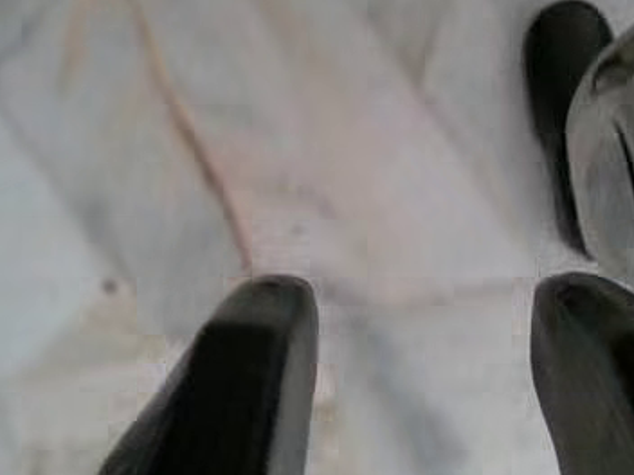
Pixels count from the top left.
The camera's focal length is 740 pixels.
Input: Which lies at the greater depth: pixel (206, 99) or pixel (244, 400)?
Output: Pixel (206, 99)
Input: How far is pixel (431, 38) from where the picture was taken, in inches?
Output: About 23.8 inches
Input: Would you say pixel (119, 394) lies more than 40 inches from where the camera is? Return a boolean.
Output: False
Input: Tell me whether pixel (62, 53) is closer to the camera than pixel (543, 292). Return a boolean.
Output: False
Input: How far away from the viewer does pixel (559, 303) sit, in inches?
Output: About 3.6 inches
Input: Let me check the distance from pixel (119, 394) to pixel (431, 38). (Unit: inches)
Output: About 17.5 inches
